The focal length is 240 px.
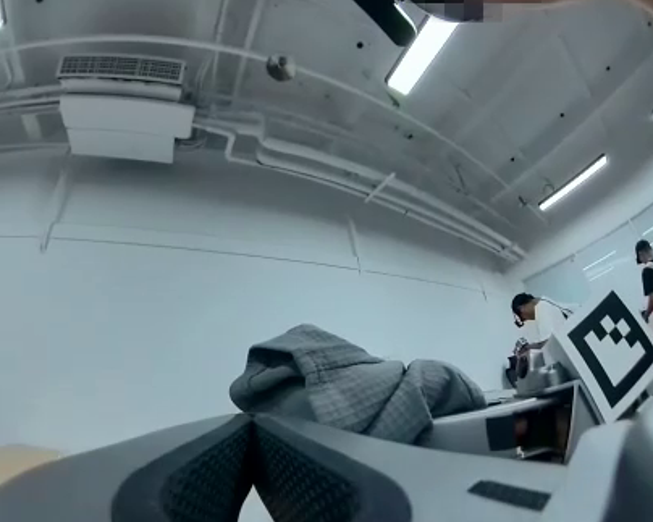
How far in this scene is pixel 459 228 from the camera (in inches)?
125.20

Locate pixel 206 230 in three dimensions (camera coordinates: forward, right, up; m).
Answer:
(1.781, -0.936, 0.268)

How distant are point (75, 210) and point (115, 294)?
0.868 metres

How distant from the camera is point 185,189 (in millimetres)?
1867

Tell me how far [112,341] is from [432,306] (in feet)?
10.005

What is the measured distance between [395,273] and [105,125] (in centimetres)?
293.6

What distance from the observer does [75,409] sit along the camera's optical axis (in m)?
0.722

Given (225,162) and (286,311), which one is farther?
(225,162)

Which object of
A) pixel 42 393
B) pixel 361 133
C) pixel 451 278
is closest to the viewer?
pixel 42 393

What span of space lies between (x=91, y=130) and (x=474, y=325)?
179.76 inches

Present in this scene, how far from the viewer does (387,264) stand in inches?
106.42

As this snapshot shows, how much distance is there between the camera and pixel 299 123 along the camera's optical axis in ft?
6.821

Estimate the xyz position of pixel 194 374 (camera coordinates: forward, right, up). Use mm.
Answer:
(1222, -772, -688)

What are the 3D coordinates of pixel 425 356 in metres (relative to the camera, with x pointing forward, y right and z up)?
(2.385, 1.033, -0.917)

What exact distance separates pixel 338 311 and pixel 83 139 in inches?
98.14

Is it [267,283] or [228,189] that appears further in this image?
[228,189]

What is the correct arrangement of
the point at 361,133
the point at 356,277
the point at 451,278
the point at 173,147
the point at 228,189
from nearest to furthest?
the point at 173,147
the point at 228,189
the point at 356,277
the point at 361,133
the point at 451,278

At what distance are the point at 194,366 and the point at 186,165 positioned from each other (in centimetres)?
183.4

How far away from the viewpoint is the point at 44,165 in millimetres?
1197

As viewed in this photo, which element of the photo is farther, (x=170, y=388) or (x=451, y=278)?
(x=451, y=278)

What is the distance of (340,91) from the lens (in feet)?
7.819

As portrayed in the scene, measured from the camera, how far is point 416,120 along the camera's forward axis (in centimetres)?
205.5

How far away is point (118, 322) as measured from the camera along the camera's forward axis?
1.100 m
